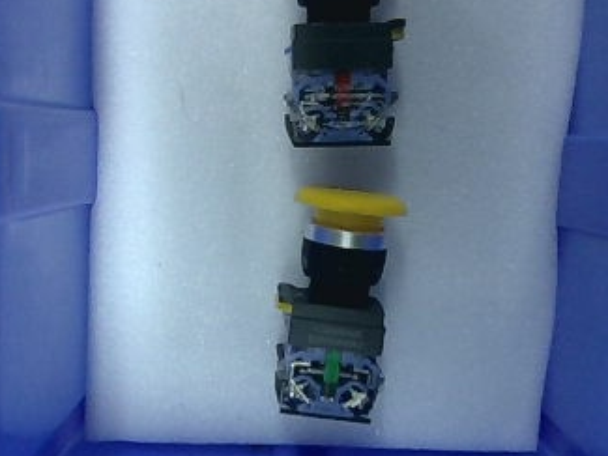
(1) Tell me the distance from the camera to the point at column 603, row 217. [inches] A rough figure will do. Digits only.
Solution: 11
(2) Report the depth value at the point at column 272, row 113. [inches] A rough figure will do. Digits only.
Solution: 12
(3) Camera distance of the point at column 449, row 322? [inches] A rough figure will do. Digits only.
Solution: 13
